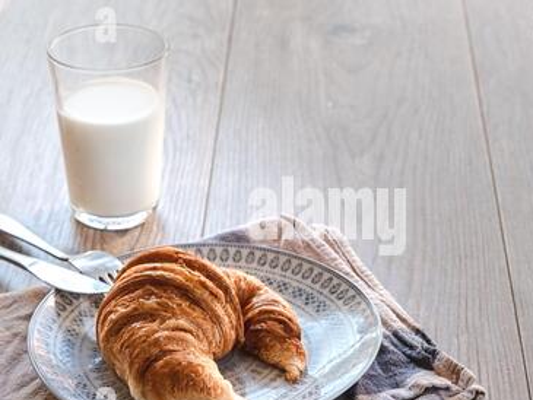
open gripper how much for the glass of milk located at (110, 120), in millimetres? 70
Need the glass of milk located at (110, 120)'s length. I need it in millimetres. 139
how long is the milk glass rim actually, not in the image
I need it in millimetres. 81
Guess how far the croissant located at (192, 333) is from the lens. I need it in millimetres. 1069
